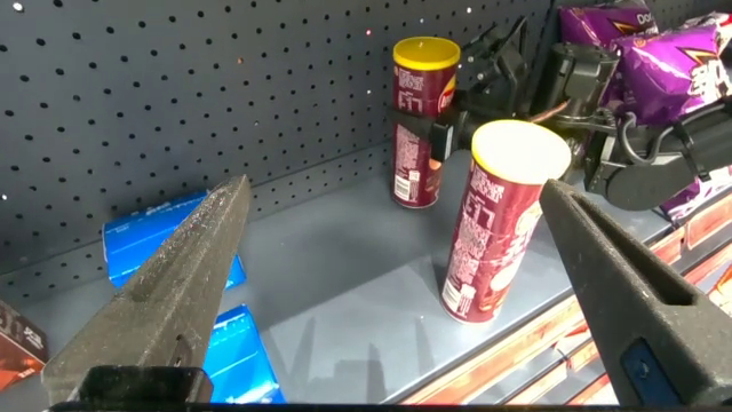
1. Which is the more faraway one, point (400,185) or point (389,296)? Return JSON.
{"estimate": "point (400,185)"}
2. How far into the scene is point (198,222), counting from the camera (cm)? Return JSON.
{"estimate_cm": 10.3}
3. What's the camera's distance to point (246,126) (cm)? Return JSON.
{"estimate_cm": 43.2}
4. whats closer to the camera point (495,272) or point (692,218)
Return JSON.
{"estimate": "point (495,272)"}
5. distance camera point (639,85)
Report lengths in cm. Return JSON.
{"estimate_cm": 49.4}
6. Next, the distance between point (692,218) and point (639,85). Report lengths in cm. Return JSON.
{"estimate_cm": 19.3}
